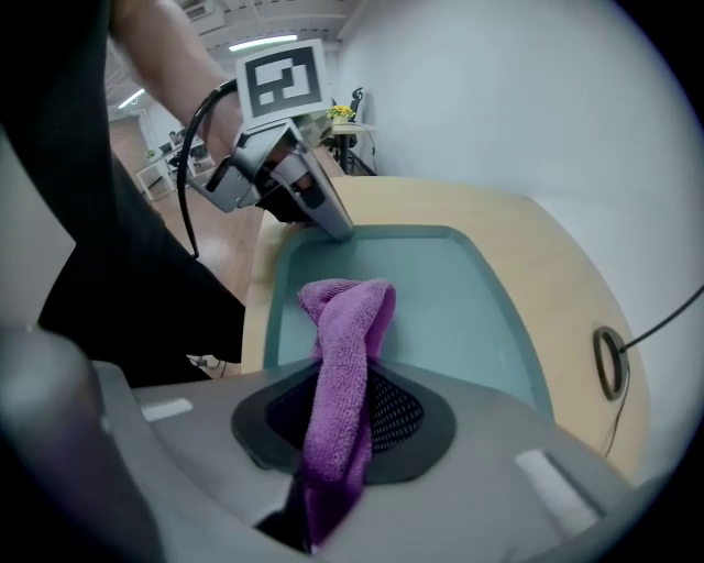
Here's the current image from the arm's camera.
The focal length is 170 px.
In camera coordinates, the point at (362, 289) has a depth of 116 millimetres.
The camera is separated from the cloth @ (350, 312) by 106 millimetres.
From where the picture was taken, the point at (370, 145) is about 1731 millimetres away.
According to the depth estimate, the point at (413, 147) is 1066 millimetres from the camera.
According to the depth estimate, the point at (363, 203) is 250 millimetres from the camera.
